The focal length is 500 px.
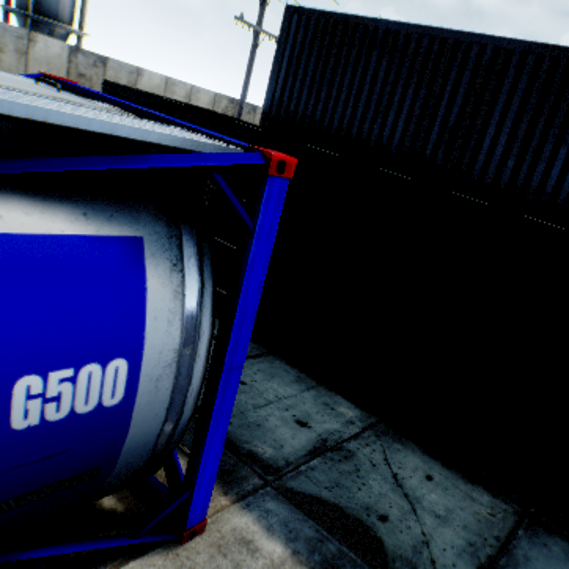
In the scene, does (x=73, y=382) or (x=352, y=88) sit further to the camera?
(x=352, y=88)

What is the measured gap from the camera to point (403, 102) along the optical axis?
10.9 m

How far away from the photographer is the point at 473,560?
4348 millimetres

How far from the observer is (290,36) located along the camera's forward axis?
13.0 m

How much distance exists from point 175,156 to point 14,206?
81 centimetres

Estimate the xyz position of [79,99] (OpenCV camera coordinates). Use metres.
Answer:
(-1.25, -1.17, 3.47)

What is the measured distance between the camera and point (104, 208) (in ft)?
9.51

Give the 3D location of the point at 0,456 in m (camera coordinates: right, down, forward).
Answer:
(-1.35, 0.84, 2.72)

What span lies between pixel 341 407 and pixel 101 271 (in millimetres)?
4377

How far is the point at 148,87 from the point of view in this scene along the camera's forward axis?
2083 centimetres

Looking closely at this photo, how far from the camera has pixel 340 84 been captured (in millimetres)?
12058

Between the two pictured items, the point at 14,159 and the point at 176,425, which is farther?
the point at 176,425

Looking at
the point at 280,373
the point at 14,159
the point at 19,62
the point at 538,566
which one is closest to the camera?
the point at 14,159

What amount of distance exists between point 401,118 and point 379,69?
1.30 m

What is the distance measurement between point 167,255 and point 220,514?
2.47m

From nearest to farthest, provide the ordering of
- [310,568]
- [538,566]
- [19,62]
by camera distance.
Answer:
[310,568] < [538,566] < [19,62]

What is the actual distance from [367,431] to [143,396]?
3593 mm

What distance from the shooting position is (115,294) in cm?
290

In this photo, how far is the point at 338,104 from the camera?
12104mm

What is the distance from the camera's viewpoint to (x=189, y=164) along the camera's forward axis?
2.95 metres

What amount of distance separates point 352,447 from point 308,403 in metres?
0.95

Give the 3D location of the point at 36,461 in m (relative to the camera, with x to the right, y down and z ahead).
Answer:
(-1.26, 0.93, 2.88)

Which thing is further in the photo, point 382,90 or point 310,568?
point 382,90
